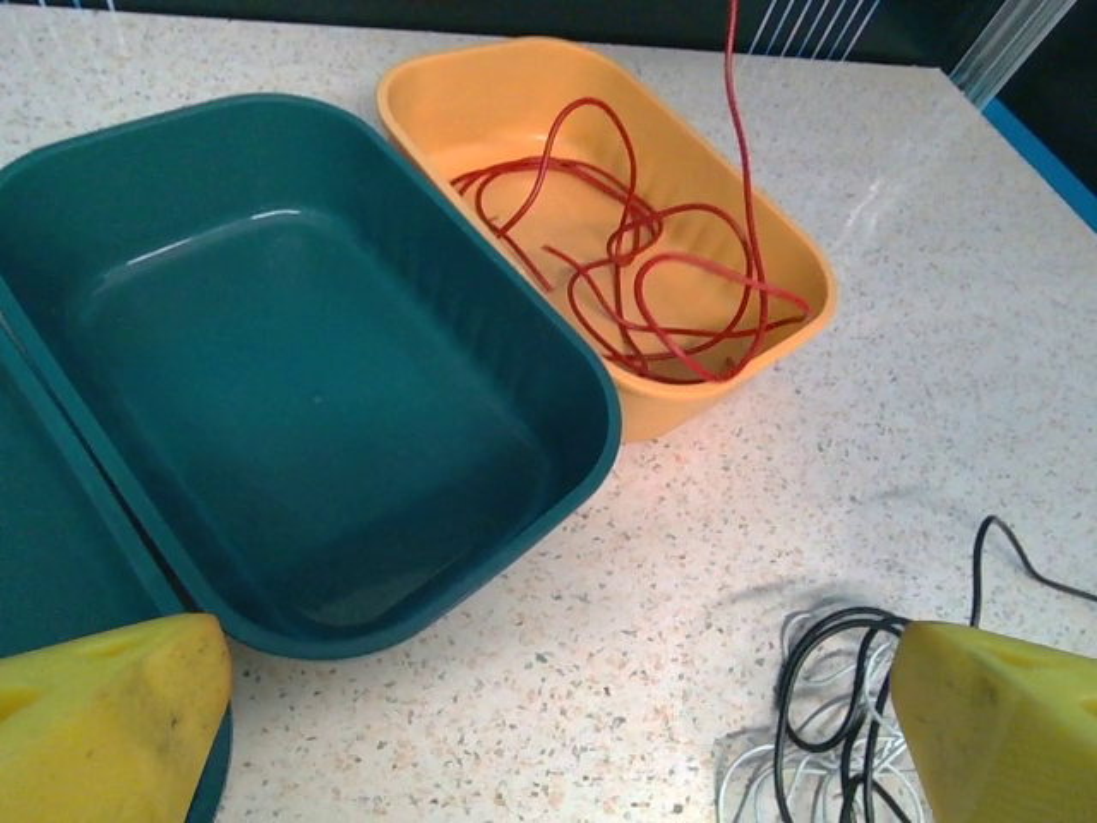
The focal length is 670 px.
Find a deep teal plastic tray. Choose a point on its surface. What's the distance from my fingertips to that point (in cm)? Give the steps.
Where the fingertips would meet: at (557, 655), depth ≈ 9.3 cm
Deep teal plastic tray: at (340, 412), depth ≈ 30.0 cm
Forward = object depth − fingertip depth = 30.0 − 9.3 = 20.7 cm
Right of the fingertips ≈ -9.5 cm
Down from the fingertips ≈ -3.3 cm
Total distance = √(forward² + right² + down²) = √(20.7² + (-9.5)² + (-3.3)²) = 23.0 cm
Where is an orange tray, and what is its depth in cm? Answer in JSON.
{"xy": [463, 110], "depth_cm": 39.4}
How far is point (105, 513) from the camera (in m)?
0.20
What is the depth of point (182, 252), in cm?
32.2
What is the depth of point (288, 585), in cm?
25.5
